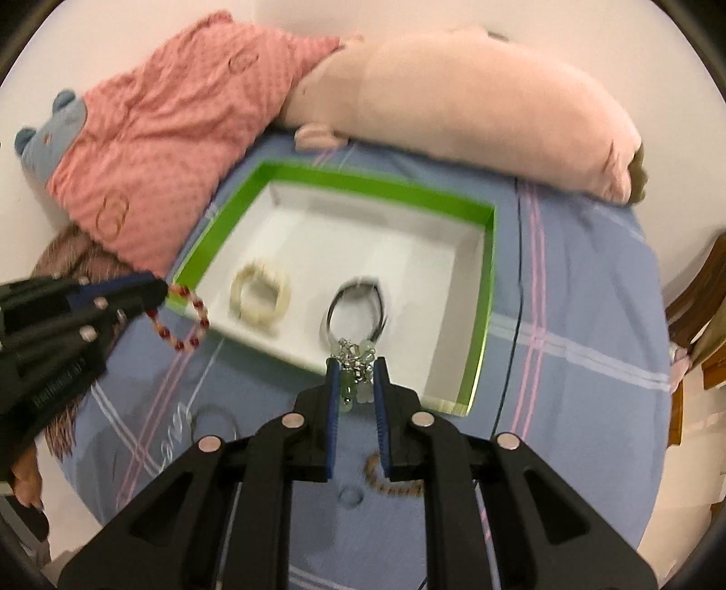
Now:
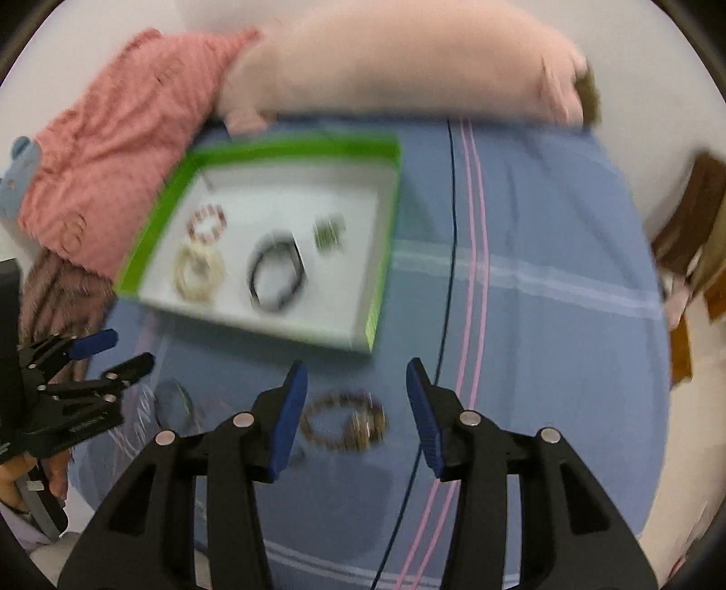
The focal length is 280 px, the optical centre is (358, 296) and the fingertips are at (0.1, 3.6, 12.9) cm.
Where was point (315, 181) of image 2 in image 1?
[394, 224]
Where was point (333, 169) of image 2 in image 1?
[415, 217]
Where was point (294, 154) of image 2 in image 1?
[376, 190]
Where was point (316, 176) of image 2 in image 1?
[395, 219]
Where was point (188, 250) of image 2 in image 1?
[254, 269]
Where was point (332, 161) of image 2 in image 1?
[416, 207]
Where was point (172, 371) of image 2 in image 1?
[216, 393]
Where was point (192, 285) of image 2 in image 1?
[252, 308]
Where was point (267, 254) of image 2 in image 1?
[345, 293]
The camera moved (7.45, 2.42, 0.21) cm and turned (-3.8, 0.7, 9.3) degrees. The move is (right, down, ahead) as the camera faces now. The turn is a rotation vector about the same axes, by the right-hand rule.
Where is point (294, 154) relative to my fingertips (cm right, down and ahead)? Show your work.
Match in image 1: (376, 190)
Lens distortion: too large to triangulate
Estimated depth ≈ 27.6 cm
Right of the camera ≈ -7.1 cm
Down from the camera ≈ -15.8 cm
Offset = (right, down, depth) − fingertips = (-7.1, -15.8, 27.6) − (0.1, 3.6, 12.9) = (-7.2, -19.4, 14.7) cm
Between the fingers? no
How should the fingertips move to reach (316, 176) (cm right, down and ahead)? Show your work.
Match in image 1: (395, 219)
Lens distortion: too large to triangulate
Estimated depth ≈ 30.2 cm
Right of the camera ≈ -4.9 cm
Down from the camera ≈ -13.9 cm
Offset = (right, down, depth) − fingertips = (-4.9, -13.9, 30.2) − (0.1, 3.6, 12.9) = (-5.0, -17.5, 17.3) cm
Between the fingers? no
